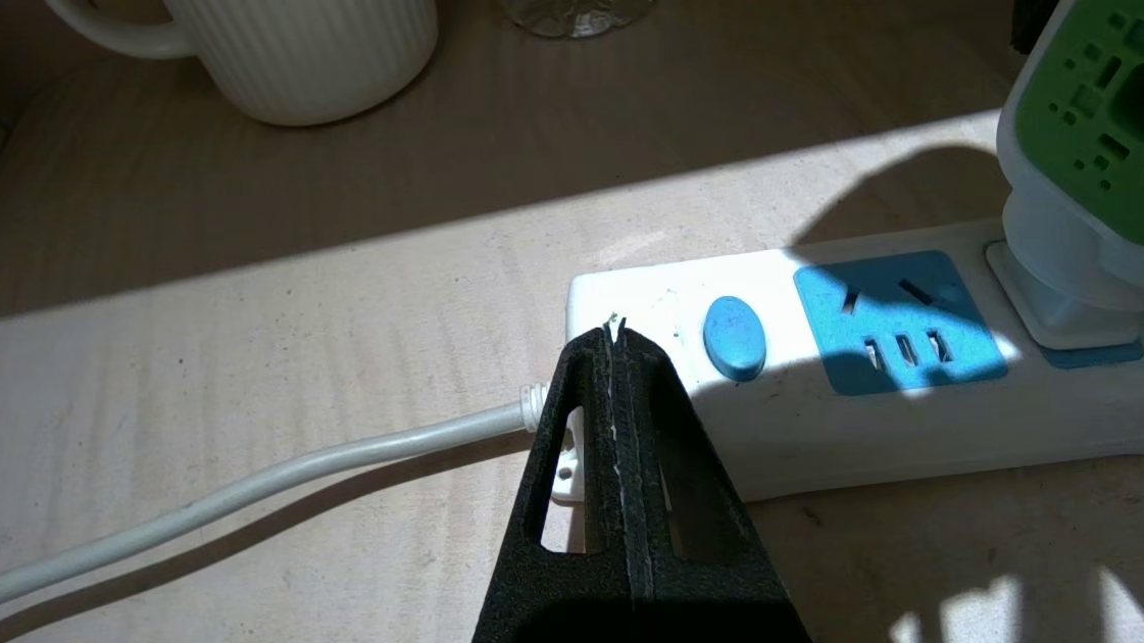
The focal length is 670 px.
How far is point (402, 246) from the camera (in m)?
0.210
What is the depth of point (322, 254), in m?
0.213
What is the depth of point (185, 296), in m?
0.212
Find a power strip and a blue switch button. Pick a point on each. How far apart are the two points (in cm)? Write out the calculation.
Power strip: at (916, 408), depth ≈ 12.6 cm
Blue switch button: at (735, 336), depth ≈ 13.2 cm
Offset across the image ≈ 3.6 cm
Depth offset = 13.2 − 12.6 = 0.6 cm
Total distance = √(offset across the image² + depth offset²) = √(3.6² + 0.6²) = 3.6 cm
